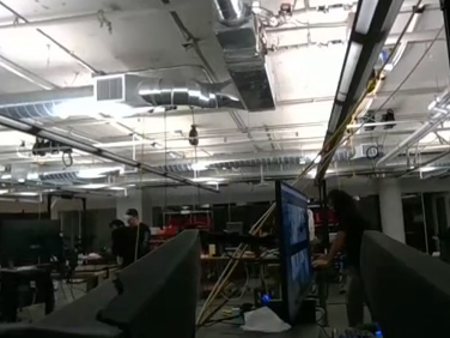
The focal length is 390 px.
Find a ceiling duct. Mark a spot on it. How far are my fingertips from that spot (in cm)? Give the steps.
Where the fingertips would meet: pixel (282, 246), depth ≈ 11.0 cm
Ceiling duct: pixel (236, 29), depth ≈ 265.5 cm
Ahead = object depth - fingertip depth = 265.5 - 11.0 = 254.5 cm
Right of the fingertips ≈ -8.0 cm
Down from the fingertips ≈ -104.0 cm
Distance = sqrt(ahead^2 + right^2 + down^2) = sqrt(254.5^2 + (-8.0)^2 + (-104.0)^2) = 275.0 cm
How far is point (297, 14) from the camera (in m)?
2.99
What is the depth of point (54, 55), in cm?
348.4
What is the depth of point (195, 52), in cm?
359.6
